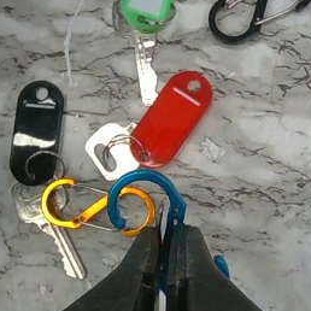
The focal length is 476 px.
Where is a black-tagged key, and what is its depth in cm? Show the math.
Position in the image: (35, 133)
Edge pixels: (34, 185), (39, 81)
Size in pixels = √((39 - 34)² + (185 - 81)²) = 104 px
Actual size ≈ 4.8 cm
Distance from the camera = focal length × actual size / size in pixels = 476 × 4.8 / 104 = 22.0 cm
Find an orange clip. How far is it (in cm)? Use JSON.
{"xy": [83, 204], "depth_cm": 21.9}
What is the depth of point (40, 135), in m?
0.217
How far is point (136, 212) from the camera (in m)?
0.218
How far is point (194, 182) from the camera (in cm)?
21.7
